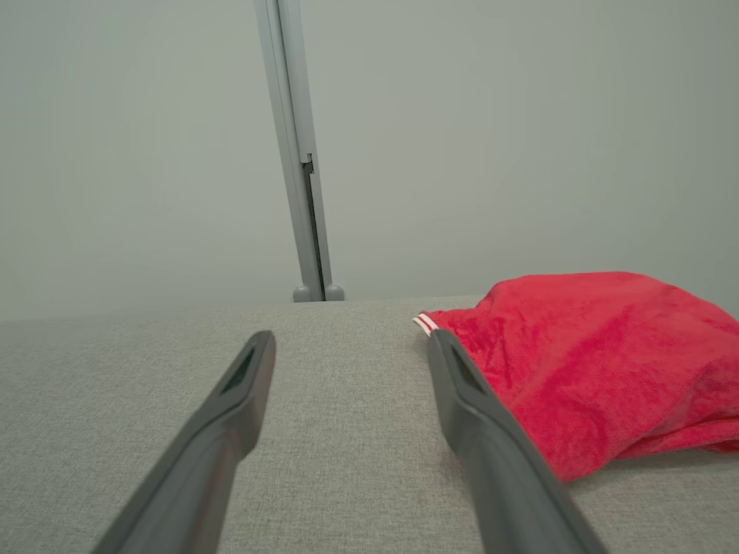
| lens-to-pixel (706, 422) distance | 22.2cm |
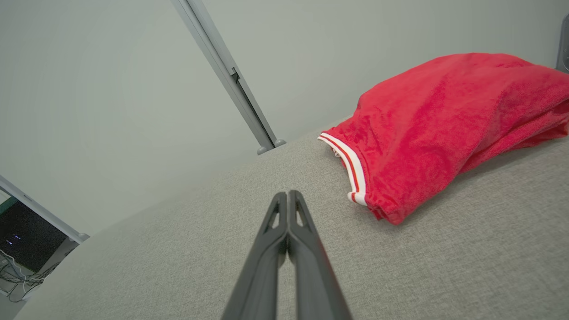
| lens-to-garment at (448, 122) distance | 20.0cm |
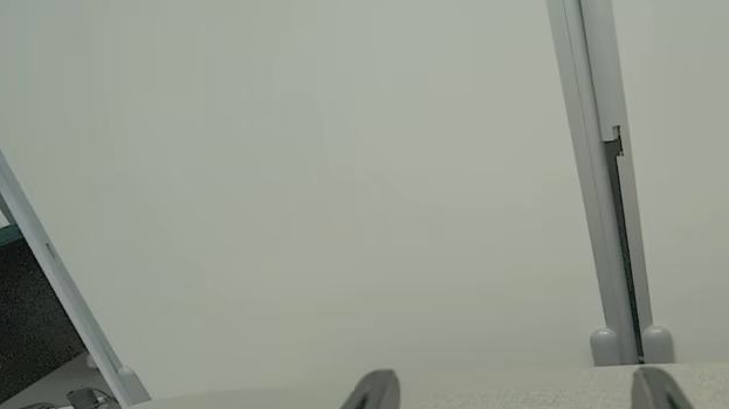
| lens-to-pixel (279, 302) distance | 97.4cm |
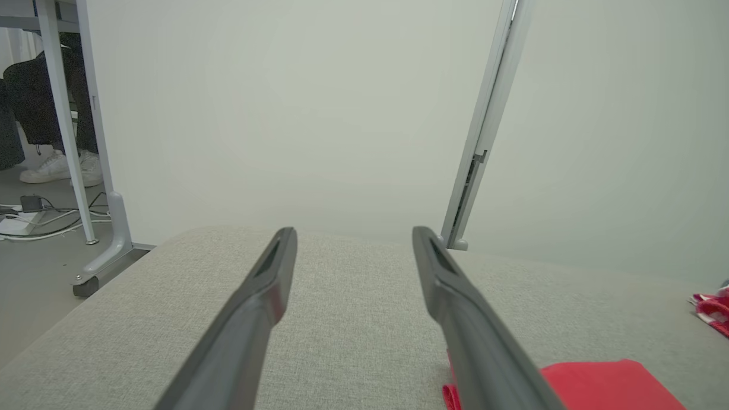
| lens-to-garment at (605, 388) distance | 24.5cm |
